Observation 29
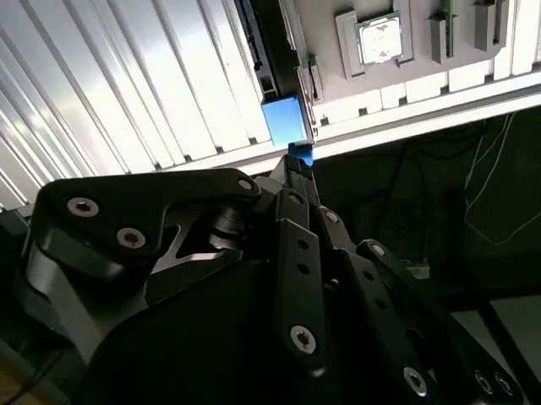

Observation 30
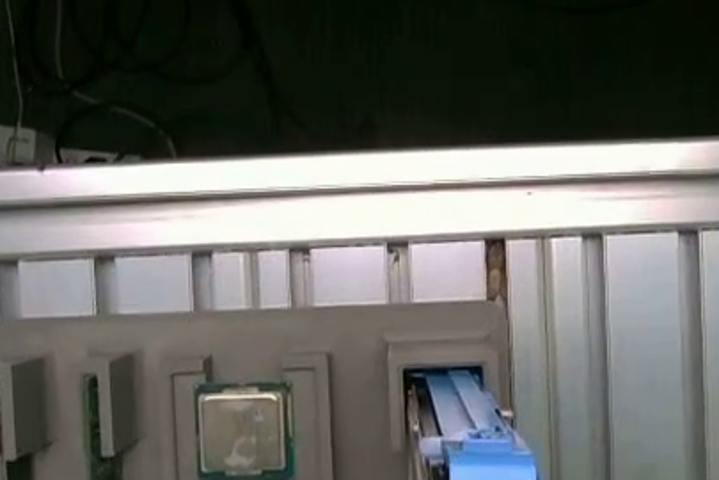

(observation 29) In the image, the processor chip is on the right.
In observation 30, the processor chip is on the left.
